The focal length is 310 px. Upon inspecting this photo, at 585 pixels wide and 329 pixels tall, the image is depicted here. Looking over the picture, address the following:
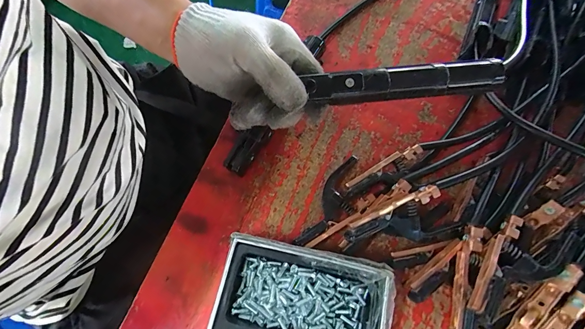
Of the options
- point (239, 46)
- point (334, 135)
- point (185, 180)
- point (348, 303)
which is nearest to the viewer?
point (239, 46)

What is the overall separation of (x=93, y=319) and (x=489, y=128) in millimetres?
510

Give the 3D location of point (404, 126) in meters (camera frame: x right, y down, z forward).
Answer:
(0.137, -0.046, 0.379)

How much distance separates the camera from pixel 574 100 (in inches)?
15.30

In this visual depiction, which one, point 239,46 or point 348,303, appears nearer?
point 239,46

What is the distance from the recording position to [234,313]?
29.1 centimetres

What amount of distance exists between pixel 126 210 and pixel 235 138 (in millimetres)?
146

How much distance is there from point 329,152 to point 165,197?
22.0cm

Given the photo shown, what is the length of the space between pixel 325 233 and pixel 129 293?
24.4cm

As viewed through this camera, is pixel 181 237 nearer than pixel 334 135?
Yes

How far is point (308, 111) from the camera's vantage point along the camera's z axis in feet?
0.952

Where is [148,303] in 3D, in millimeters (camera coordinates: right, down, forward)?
(-147, 141, 314)

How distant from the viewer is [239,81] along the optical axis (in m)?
0.289

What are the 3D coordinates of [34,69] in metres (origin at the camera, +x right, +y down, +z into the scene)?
(-0.214, -0.079, 0.257)

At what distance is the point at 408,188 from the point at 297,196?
11.7 centimetres

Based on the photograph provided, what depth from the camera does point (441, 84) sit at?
279 mm

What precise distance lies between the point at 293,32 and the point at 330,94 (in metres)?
0.067

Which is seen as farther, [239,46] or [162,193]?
[162,193]

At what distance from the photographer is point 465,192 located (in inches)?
13.48

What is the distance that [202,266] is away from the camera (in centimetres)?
32.3

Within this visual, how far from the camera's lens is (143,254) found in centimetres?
36.6

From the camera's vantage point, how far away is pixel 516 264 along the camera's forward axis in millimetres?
268

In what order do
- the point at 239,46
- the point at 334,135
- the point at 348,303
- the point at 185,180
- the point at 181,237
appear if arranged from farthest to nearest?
the point at 185,180
the point at 334,135
the point at 181,237
the point at 348,303
the point at 239,46
